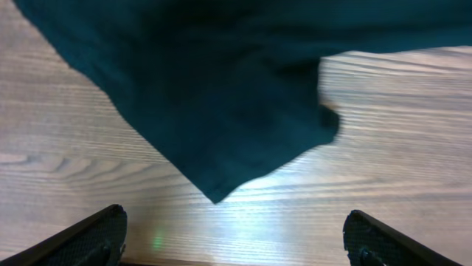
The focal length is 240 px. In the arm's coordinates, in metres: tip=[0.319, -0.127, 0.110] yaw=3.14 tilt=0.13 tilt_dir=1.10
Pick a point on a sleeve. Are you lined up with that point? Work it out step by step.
Sleeve: at (220, 103)
Where the gripper would land: (244, 96)
Gap right in the image ≈ -0.020 m
Gap up in the image ≈ -0.008 m
Image right, in the arm's axes = (cos(yaw), sin(yaw)) = (cos(3.14), sin(3.14)) = (-1.000, 0.002)
Image up, in the arm's axes = (-sin(yaw), cos(yaw)) = (-0.002, -1.000)
Move = gap right * image right + gap up * image up = -0.020 * (-1.000, 0.002) + (-0.008) * (-0.002, -1.000) = (0.020, 0.008) m
Goal = tip + move = (0.319, -0.127) + (0.020, 0.008) = (0.339, -0.119) m
Distance to move = sqrt(0.020^2 + 0.008^2) = 0.022 m
Lined up (within 0.02 m)? 0.022 >= 0.02, so no
